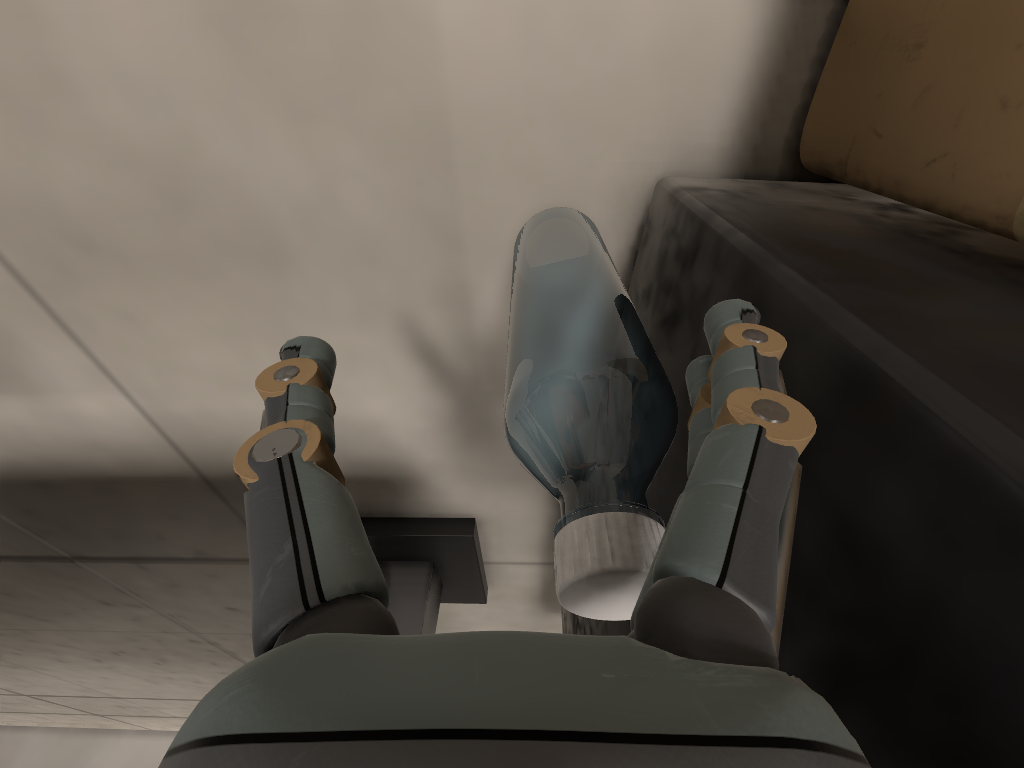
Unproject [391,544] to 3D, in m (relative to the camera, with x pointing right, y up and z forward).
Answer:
(-0.181, -0.241, 0.559)

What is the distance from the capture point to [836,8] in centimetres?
21.0

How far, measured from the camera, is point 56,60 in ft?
0.77

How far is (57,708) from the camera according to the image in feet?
5.50

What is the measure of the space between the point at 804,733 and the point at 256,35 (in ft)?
1.16

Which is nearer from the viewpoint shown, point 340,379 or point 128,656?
point 340,379

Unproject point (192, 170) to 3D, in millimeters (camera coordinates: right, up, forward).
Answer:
(-233, 155, 271)

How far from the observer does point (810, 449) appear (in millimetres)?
118

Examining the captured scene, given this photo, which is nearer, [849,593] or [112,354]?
[849,593]

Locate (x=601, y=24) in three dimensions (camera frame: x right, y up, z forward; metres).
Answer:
(0.052, 0.209, 0.216)

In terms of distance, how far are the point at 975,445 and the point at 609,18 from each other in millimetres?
266

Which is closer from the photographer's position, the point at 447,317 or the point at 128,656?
the point at 447,317

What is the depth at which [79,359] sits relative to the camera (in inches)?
15.22

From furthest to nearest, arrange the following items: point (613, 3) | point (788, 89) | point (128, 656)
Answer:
point (128, 656)
point (788, 89)
point (613, 3)

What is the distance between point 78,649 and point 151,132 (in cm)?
158.7

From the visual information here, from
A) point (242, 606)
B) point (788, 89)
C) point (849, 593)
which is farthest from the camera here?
point (242, 606)

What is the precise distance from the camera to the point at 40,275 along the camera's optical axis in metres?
0.33

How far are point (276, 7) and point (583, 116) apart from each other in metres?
0.19

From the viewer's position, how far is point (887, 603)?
0.09 m

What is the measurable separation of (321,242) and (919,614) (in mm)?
370

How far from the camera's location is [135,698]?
1488 mm

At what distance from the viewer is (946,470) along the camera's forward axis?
0.08 metres

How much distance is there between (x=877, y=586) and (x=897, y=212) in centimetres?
21.8
